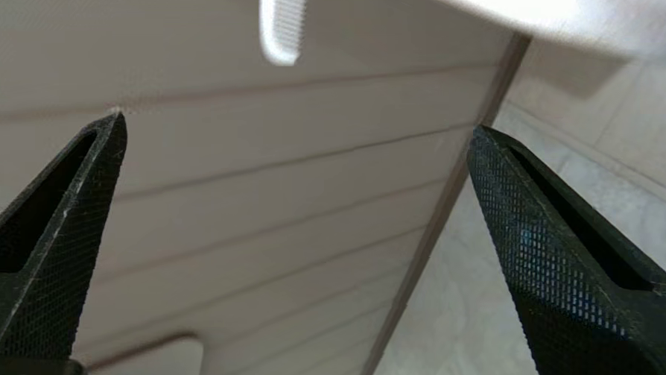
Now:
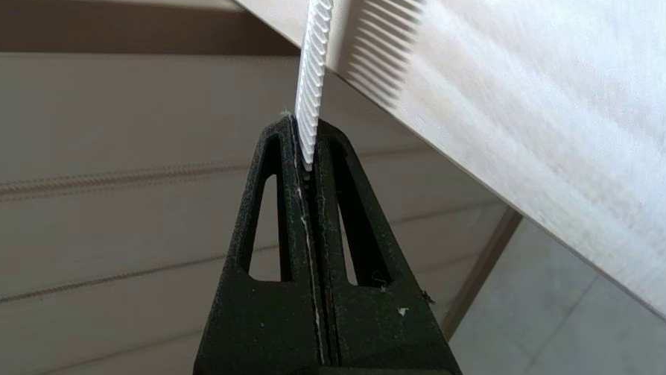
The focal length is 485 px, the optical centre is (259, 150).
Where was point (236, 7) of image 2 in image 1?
out of view
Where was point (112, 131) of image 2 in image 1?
[105, 59]
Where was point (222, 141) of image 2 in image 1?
[202, 67]
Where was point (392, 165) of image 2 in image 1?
[358, 89]
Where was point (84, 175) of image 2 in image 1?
[84, 101]
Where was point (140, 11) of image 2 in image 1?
out of view
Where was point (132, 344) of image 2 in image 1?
[139, 263]
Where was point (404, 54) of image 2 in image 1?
out of view
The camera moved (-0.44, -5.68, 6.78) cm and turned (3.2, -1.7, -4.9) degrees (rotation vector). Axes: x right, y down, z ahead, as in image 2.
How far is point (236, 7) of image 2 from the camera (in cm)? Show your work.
Same point in image 1: out of view, so can't triangulate
Depth by eye ≈ 17.2 cm
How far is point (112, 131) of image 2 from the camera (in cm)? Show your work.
Same point in image 1: (105, 59)
Lens distortion: small
Without the rotation = (105, 59) rotated by (-3.2, 1.7, 4.9) degrees = (129, 75)
Disparity in y = 75 − 131 = -56 px
Pixels from centre = 75 − 150 = -75 px
Depth = (focal length × move down − pixels from centre × move ahead) ÷ disparity = (485 × (-5.68) − (-75) × 6.78) ÷ (-56) = (-2754.8 − (-508.5)) ÷ (-56) = -2246.3 ÷ (-56) = 40.1 cm
